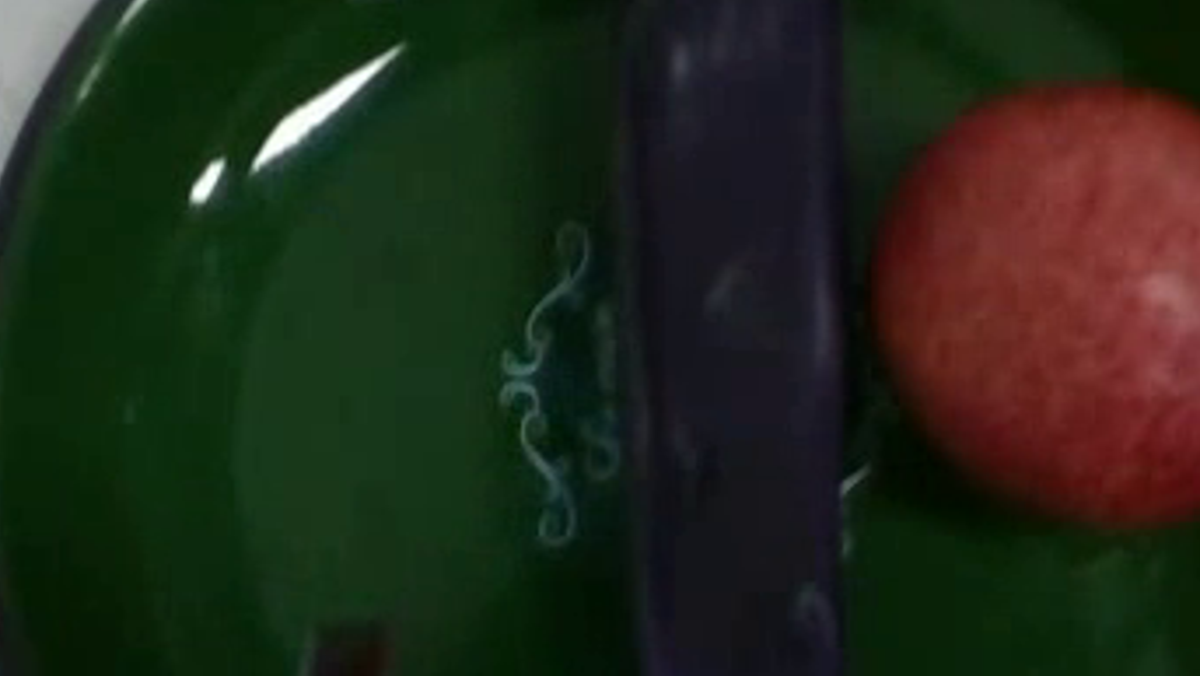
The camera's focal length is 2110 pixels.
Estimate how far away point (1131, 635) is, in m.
0.333
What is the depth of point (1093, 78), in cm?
34.3
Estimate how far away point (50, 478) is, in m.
0.332
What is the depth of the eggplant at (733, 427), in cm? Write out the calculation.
True size: about 3.1 cm
Opposite edges: (623, 431), (840, 424)
Apparent size = sqrt((840 - 623)^2 + (431 - 424)^2) = 217 px
Distance from the camera = focal length * true size / apparent size = 2110 * 3.1 / 217 = 30.1 cm
